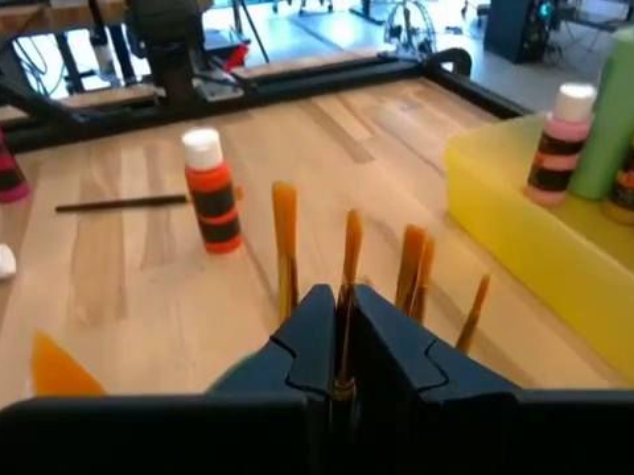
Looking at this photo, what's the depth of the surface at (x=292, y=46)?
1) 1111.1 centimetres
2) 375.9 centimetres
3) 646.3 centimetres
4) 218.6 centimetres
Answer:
2
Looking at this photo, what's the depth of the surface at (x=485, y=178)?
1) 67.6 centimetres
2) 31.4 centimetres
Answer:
2
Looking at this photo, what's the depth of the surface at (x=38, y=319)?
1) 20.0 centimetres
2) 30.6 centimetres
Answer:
2
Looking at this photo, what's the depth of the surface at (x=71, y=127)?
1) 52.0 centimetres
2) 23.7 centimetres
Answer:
1
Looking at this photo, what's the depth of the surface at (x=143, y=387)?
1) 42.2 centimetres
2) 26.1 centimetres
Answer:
2
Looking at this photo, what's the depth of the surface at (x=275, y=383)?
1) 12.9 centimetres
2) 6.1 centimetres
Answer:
2
